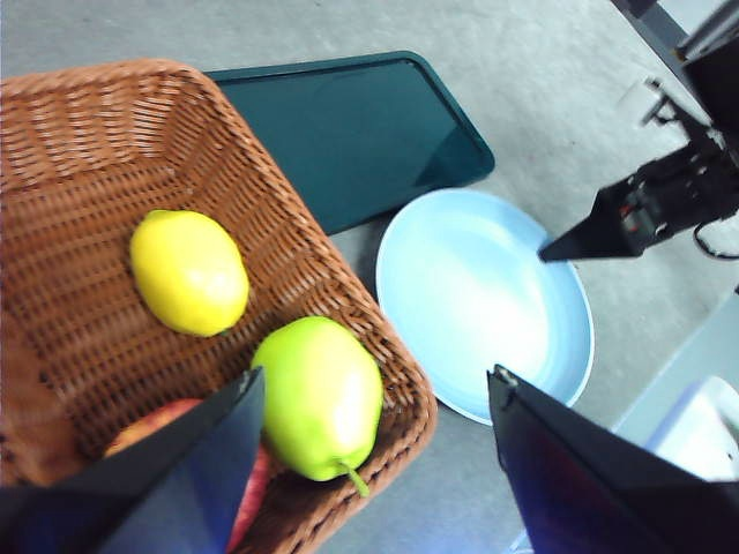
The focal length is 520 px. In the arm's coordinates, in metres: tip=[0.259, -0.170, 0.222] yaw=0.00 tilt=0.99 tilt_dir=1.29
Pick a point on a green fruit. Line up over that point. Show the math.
Green fruit: pixel (320, 395)
Spot straight below the gripper: (230, 529)
Error right in the picture: about 0.023 m
Error up in the picture: about 0.050 m
Picture right, in the arm's axes = (cos(yaw), sin(yaw)) = (cos(0.00), sin(0.00)) = (1.000, 0.000)
Picture up, in the arm's axes = (-sin(yaw), cos(yaw)) = (0.000, 1.000)
Move = error right * picture right + error up * picture up = 0.023 * (1.000, 0.000) + 0.050 * (0.000, 1.000) = (0.023, 0.050) m
Goal = tip + move = (0.259, -0.170) + (0.023, 0.050) = (0.282, -0.120) m
Length of the move = sqrt(0.023^2 + 0.050^2) = 0.055 m
Already lined up (within 0.02 m)? 0.055 >= 0.02, so no
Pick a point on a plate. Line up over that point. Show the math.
Plate: pixel (462, 289)
Spot straight below the gripper: (230, 529)
Error right in the picture: about 0.166 m
Error up in the picture: about 0.192 m
Picture right, in the arm's axes = (cos(yaw), sin(yaw)) = (cos(0.00), sin(0.00)) = (1.000, 0.000)
Picture up, in the arm's axes = (-sin(yaw), cos(yaw)) = (0.000, 1.000)
Move = error right * picture right + error up * picture up = 0.166 * (1.000, 0.000) + 0.192 * (0.000, 1.000) = (0.166, 0.192) m
Goal = tip + move = (0.259, -0.170) + (0.166, 0.192) = (0.425, 0.022) m
Length of the move = sqrt(0.166^2 + 0.192^2) = 0.254 m
Already lined up (within 0.02 m)? 0.254 >= 0.02, so no
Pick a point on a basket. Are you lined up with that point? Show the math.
Basket: pixel (80, 127)
Spot straight below the gripper: (230, 529)
Error right in the picture: about -0.129 m
Error up in the picture: about 0.214 m
Picture right, in the arm's axes = (cos(yaw), sin(yaw)) = (cos(0.00), sin(0.00)) = (1.000, 0.000)
Picture up, in the arm's axes = (-sin(yaw), cos(yaw)) = (0.000, 1.000)
Move = error right * picture right + error up * picture up = -0.129 * (1.000, 0.000) + 0.214 * (0.000, 1.000) = (-0.129, 0.214) m
Goal = tip + move = (0.259, -0.170) + (-0.129, 0.214) = (0.130, 0.044) m
Length of the move = sqrt((-0.129)^2 + 0.214^2) = 0.250 m
Lined up (within 0.02 m)? 0.250 >= 0.02, so no
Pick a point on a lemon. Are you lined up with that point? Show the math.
Lemon: pixel (189, 272)
Spot straight below the gripper: (230, 529)
Error right in the picture: about -0.049 m
Error up in the picture: about 0.114 m
Picture right, in the arm's axes = (cos(yaw), sin(yaw)) = (cos(0.00), sin(0.00)) = (1.000, 0.000)
Picture up, in the arm's axes = (-sin(yaw), cos(yaw)) = (0.000, 1.000)
Move = error right * picture right + error up * picture up = -0.049 * (1.000, 0.000) + 0.114 * (0.000, 1.000) = (-0.049, 0.114) m
Goal = tip + move = (0.259, -0.170) + (-0.049, 0.114) = (0.210, -0.056) m
Length of the move = sqrt((-0.049)^2 + 0.114^2) = 0.124 m
Lined up (within 0.02 m)? 0.124 >= 0.02, so no
